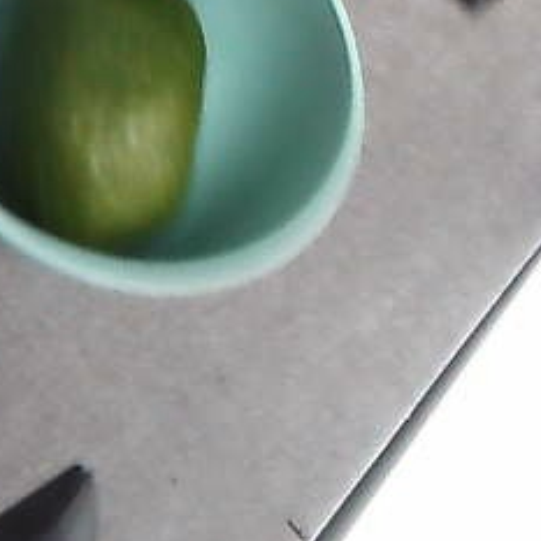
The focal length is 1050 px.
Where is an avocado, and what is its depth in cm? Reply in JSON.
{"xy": [107, 103], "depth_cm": 27.3}
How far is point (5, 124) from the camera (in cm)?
28.1
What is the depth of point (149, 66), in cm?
27.9
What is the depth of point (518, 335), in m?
0.42
